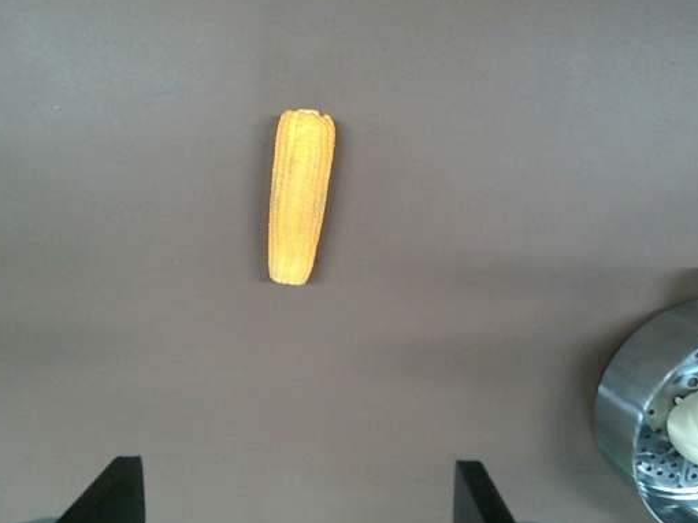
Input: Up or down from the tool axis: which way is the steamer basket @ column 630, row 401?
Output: down
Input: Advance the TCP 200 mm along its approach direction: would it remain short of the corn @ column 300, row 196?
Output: yes
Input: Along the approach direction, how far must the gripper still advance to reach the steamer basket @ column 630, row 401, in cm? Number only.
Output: 32.0
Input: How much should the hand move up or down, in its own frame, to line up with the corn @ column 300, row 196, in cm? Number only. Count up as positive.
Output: 9.7
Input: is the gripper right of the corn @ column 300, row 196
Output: yes
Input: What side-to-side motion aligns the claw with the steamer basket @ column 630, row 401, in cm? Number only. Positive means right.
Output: 28.8
